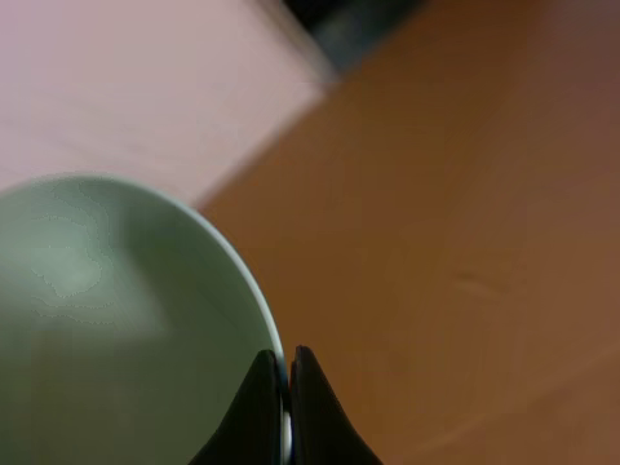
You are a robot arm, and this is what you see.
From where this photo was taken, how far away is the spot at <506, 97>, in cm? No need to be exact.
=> 45 centimeters
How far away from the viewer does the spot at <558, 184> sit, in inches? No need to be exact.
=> 16 inches
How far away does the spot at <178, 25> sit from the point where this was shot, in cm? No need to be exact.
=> 38 centimeters
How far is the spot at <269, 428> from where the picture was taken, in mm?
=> 62 millimeters
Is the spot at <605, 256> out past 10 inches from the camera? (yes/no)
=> Yes
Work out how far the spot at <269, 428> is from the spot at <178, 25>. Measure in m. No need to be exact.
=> 0.41 meters
